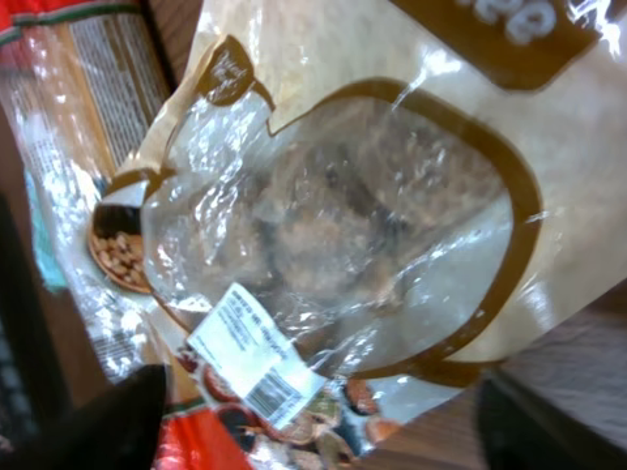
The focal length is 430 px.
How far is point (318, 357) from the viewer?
0.138 meters

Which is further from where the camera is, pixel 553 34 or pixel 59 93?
pixel 59 93

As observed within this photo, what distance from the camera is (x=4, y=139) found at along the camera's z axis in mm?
444

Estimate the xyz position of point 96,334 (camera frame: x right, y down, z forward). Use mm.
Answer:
(-100, 46, 195)

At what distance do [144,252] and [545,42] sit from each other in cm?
15.4

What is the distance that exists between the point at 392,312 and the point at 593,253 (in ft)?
0.177

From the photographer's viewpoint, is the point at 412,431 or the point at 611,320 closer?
the point at 611,320

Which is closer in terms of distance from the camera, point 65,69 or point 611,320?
point 611,320

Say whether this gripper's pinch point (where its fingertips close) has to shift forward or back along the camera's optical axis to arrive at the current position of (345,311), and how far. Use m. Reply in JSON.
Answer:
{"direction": "forward", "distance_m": 0.037}

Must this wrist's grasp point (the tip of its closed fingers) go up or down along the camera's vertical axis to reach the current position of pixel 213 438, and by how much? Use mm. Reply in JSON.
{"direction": "down", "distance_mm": 56}

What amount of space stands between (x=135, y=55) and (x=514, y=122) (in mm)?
166

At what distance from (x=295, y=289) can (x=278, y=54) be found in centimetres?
7.3

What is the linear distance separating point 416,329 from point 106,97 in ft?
0.531

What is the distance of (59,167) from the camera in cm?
18.9

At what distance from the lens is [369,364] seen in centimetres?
12.9

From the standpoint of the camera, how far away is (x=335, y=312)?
134 mm

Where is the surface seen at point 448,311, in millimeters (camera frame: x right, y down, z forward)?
(38, 21, 117)

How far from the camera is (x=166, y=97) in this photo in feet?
0.643

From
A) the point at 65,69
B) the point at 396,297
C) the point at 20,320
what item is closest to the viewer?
the point at 396,297

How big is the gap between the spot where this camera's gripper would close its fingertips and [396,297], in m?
0.041

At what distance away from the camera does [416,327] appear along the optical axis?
122 millimetres

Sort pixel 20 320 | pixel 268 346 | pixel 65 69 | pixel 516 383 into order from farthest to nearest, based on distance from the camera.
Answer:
pixel 20 320, pixel 65 69, pixel 268 346, pixel 516 383

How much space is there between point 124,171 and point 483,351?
5.78 inches

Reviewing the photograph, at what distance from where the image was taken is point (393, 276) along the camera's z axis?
12.3 cm

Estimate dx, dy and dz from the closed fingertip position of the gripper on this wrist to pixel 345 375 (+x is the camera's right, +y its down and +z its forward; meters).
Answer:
(0.009, 0.010, 0.039)

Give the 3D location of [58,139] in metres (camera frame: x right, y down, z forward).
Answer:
(-0.112, -0.042, 0.187)

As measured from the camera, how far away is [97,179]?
18.5 cm
